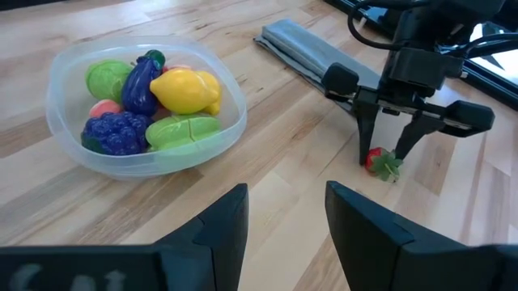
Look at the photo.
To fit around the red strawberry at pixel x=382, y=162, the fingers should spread 4 cm.
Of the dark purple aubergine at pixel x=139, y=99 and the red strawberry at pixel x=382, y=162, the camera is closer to the dark purple aubergine.
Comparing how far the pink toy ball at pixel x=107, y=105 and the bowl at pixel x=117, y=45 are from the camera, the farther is the bowl.
